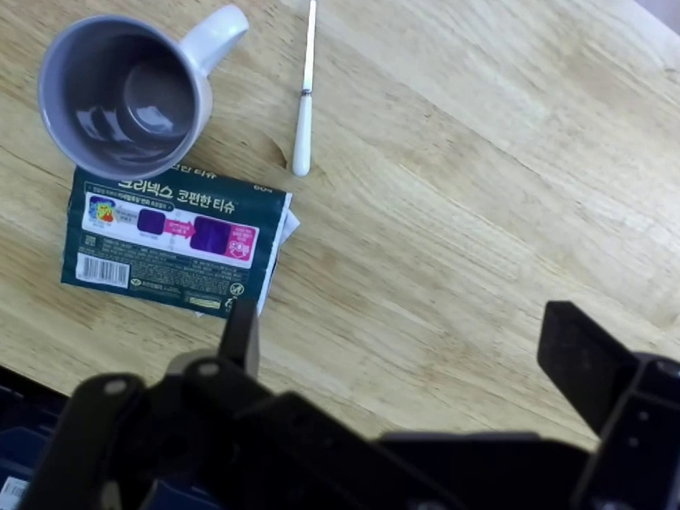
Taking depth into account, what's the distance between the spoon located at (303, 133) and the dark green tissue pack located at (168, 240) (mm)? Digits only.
132
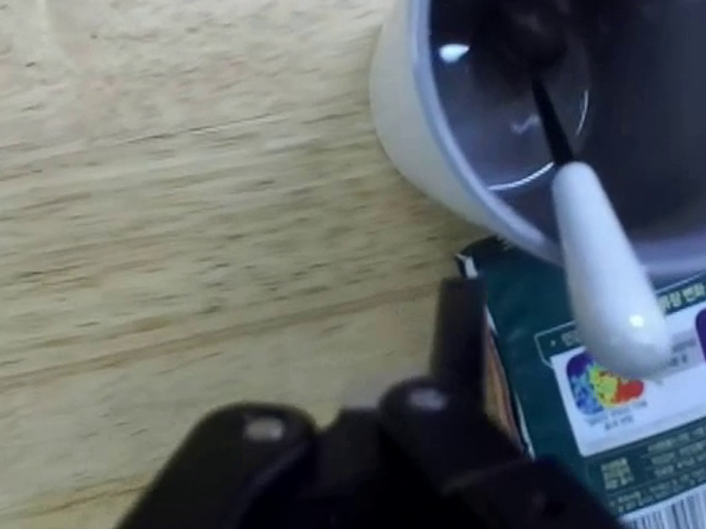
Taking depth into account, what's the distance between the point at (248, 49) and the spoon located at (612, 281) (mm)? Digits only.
164
